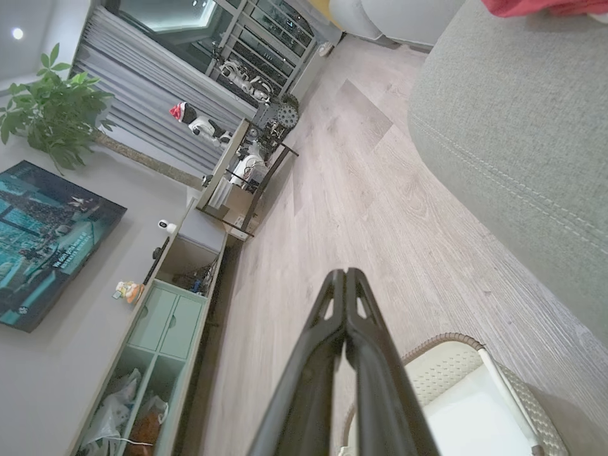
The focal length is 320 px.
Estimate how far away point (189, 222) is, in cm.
228.0
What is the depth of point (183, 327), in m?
1.743
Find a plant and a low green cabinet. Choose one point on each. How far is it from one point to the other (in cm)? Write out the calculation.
Plant: pixel (56, 107), depth ≈ 256.9 cm
Low green cabinet: pixel (160, 330), depth ≈ 166.7 cm
Difference across the image ≈ 210.5 cm
Depth difference = 256.9 - 166.7 = 90.2 cm
Distance = √(difference across the image² + depth difference²) = √(210.5² + 90.2²) = 229.0 cm
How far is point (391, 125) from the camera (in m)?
1.272
